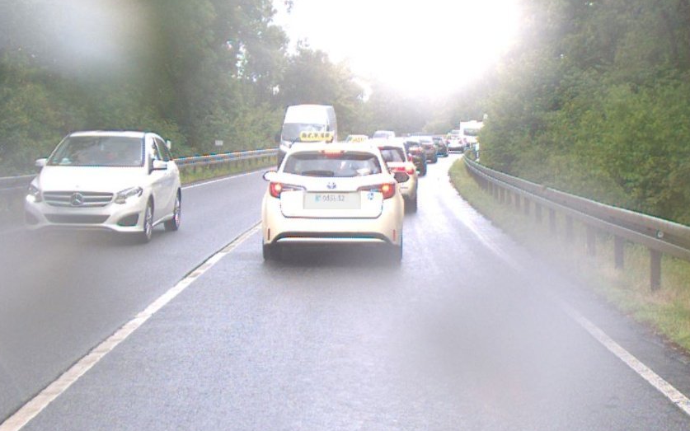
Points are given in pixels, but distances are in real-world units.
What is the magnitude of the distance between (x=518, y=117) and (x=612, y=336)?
32.6 m

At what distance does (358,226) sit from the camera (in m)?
15.7

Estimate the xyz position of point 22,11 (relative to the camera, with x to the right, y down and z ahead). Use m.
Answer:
(-7.86, -4.74, 32.40)

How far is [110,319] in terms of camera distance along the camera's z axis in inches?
442

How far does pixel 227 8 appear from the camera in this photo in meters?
58.9

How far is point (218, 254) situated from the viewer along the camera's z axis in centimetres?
1746

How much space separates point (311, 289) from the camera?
13557mm

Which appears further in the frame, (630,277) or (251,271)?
(251,271)

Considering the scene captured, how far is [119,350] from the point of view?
9.64 metres

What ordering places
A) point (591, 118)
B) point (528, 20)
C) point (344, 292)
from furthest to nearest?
point (528, 20)
point (591, 118)
point (344, 292)

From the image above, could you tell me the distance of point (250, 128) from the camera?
248 feet

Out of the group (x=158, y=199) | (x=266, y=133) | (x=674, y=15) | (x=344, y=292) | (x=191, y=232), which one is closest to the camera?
(x=344, y=292)

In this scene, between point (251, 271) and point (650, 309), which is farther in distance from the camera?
point (251, 271)

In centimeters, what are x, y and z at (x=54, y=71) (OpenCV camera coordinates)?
(-994, -473, 4571)

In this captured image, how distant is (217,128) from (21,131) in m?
31.8

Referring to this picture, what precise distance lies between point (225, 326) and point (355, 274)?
446 cm

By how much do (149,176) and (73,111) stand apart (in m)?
25.0

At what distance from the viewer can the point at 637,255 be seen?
16.0 metres

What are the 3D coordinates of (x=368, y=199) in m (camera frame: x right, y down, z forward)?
(0.27, -0.19, 15.73)

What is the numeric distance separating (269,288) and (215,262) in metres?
2.94

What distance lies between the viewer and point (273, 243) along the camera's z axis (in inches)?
629

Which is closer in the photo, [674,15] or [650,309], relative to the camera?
[650,309]

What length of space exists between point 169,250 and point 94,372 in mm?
9355
